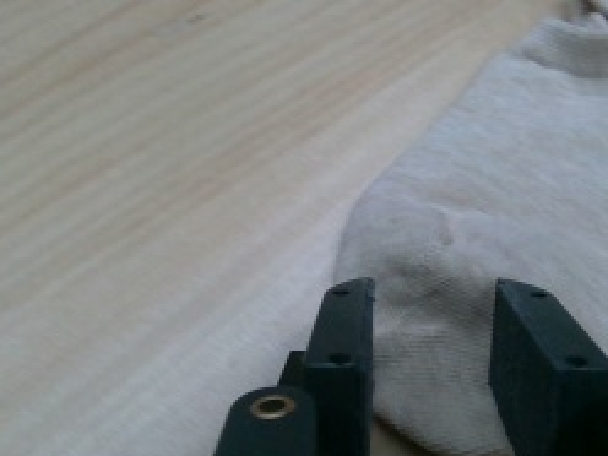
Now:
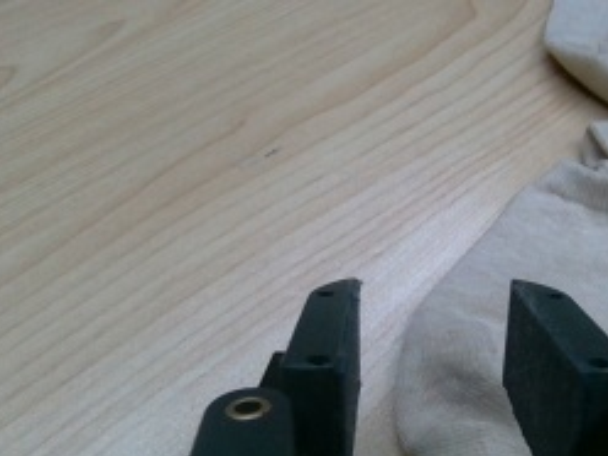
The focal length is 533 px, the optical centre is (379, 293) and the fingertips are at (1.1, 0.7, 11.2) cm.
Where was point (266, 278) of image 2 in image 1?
[179, 158]
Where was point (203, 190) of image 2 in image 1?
[112, 62]
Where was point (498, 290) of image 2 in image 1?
[460, 172]
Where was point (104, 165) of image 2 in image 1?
out of view
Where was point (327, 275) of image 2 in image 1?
[252, 158]
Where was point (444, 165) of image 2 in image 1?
[401, 29]
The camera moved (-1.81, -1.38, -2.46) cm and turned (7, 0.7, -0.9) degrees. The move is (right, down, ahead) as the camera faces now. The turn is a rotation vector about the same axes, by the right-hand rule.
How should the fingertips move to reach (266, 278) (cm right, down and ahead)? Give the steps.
Same point in image 1: (179, 158)
Lens distortion: small
Corrected for the turn = (179, 158) rotated by (-7, -0.7, 0.9) degrees = (178, 222)
Disparity in x = 178 − 266 = -88 px
Pixels from centre = 178 − 379 = -201 px
Depth = (focal length × move right − pixels from centre × move ahead) / disparity = (533 × (-1.81) − (-201) × (-2.46)) / (-88) = (-964.73 − 494.46) / (-88) = -1459.19 / (-88) = 16.6 cm
Right of the camera = (x − centre x) × depth / focal length = (266 − 379) × 16.6 / 533 = -3.5 cm
Down from the camera = (y − centre y) × depth / focal length = (278 − 293) × 16.6 / 533 = -0.5 cm
Offset = (right, down, depth) − fingertips = (-3.5, -0.5, 16.6) − (1.1, 0.7, 11.2) = (-4.6, -1.2, 5.4) cm
Between the fingers? no
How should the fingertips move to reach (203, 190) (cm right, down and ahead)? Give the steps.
Same point in image 1: (112, 62)
Lens distortion: small
Corrected for the turn = (112, 62) rotated by (-7, -0.7, 0.9) degrees = (119, 131)
Disparity in x = 119 − 203 = -84 px
Pixels from centre = 119 − 379 = -260 px
Depth = (focal length × move right − pixels from centre × move ahead) / disparity = (533 × (-1.81) − (-260) × (-2.46)) / (-84) = (-964.73 − 639.6) / (-84) = -1604.33 / (-84) = 19.1 cm
Right of the camera = (x − centre x) × depth / focal length = (203 − 379) × 19.1 / 533 = -6.3 cm
Down from the camera = (y − centre y) × depth / focal length = (190 − 293) × 19.1 / 533 = -3.7 cm
Offset = (right, down, depth) − fingertips = (-6.3, -3.7, 19.1) − (1.1, 0.7, 11.2) = (-7.4, -4.4, 7.9) cm
Between the fingers? no
